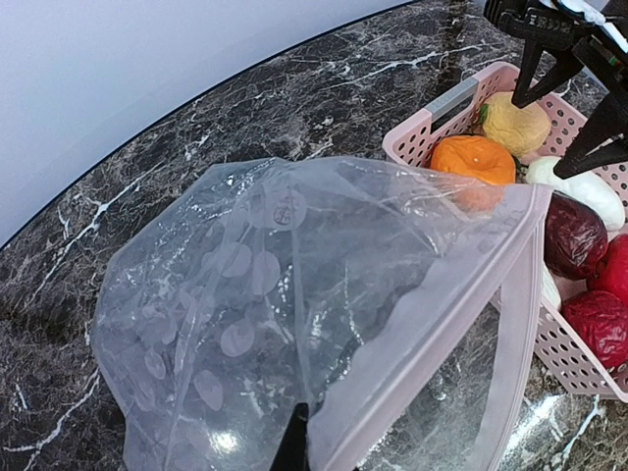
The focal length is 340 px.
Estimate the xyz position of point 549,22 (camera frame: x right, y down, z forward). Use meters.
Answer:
(0.134, -0.118, 0.125)

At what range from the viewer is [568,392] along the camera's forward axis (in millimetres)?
218

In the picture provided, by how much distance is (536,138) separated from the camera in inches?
10.80

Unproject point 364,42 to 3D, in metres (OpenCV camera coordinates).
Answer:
(0.091, -0.300, 0.457)

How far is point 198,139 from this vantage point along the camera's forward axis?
408mm

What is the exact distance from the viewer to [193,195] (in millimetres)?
345

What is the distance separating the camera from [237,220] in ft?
0.965

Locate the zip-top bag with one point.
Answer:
[245,324]

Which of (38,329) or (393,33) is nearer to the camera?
(38,329)

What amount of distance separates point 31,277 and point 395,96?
550 millimetres

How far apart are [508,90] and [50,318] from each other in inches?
23.97

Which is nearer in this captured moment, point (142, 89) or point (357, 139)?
point (357, 139)

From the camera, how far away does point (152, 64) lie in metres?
0.391

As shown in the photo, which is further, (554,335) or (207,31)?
(207,31)

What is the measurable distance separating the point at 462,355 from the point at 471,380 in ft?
0.077

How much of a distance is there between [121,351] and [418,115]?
343 mm

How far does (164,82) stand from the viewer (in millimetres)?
423

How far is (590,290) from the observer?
0.220 m
